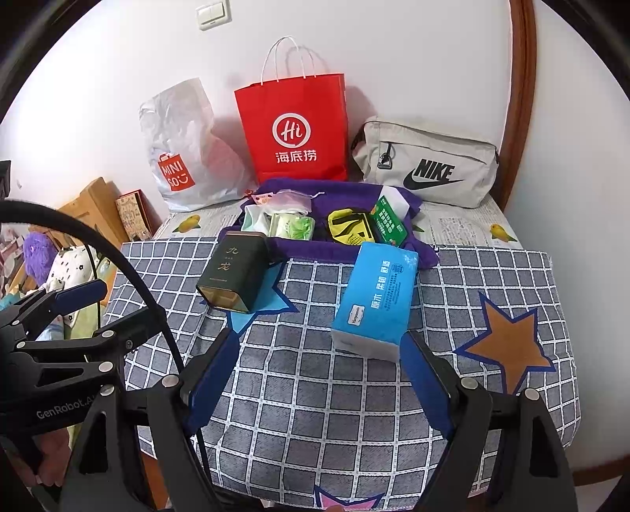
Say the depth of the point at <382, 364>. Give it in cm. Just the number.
29.1
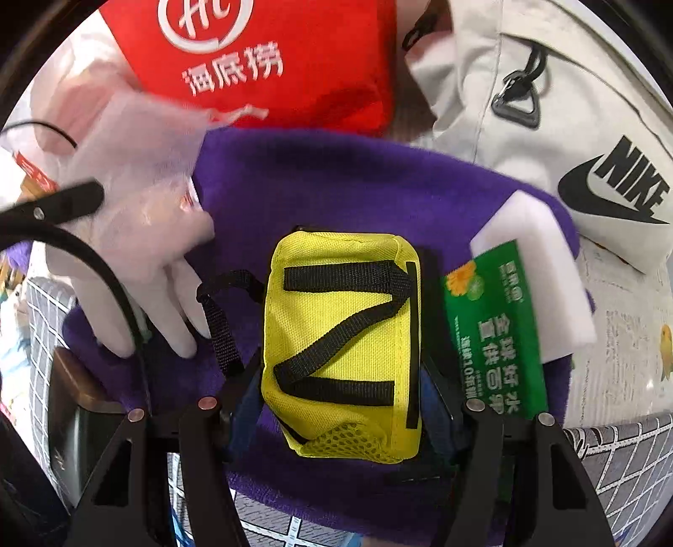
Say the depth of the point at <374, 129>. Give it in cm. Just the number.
17.7
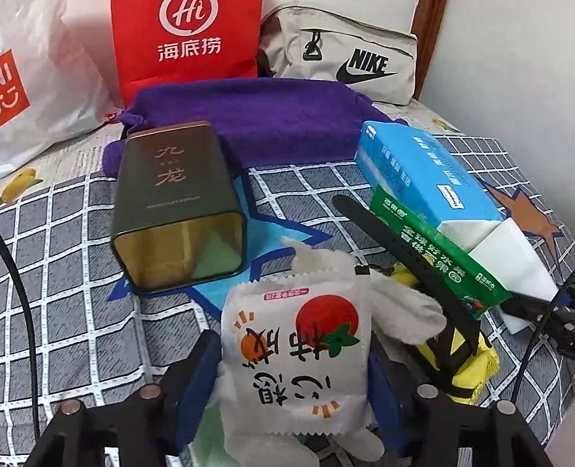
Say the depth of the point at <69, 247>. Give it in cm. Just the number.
18.7
